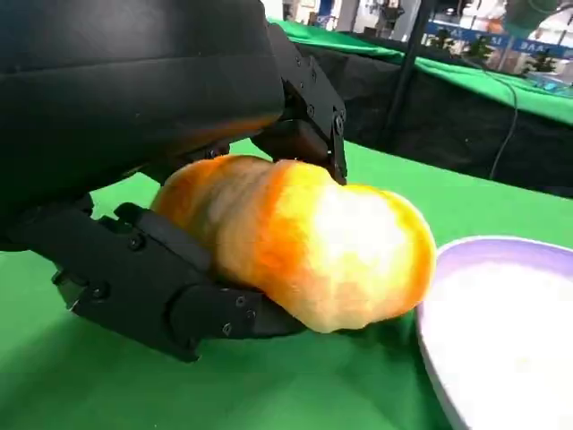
Operator: Quick one: the roll at pixel (304, 252) or point (184, 38), which is farther out from the camera?
Robot: The roll at pixel (304, 252)
Operator: Estimate how far from the lens point (430, 386) is. No need to be exact.
Robot: Approx. 5 inches
Operator: Is point (543, 310) in front of point (222, 360), as seen from the camera?
Robot: Nope
